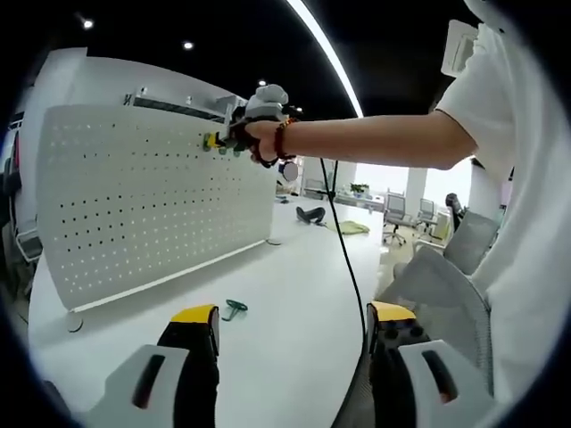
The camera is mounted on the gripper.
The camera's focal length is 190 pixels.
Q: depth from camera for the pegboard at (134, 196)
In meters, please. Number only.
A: 0.265
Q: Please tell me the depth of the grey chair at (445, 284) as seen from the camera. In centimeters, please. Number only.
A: 23.5
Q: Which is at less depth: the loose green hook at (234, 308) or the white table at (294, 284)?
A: loose green hook
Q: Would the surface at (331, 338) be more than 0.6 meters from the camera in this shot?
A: no
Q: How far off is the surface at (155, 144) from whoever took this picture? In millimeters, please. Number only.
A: 278
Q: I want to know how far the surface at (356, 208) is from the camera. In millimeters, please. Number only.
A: 1950
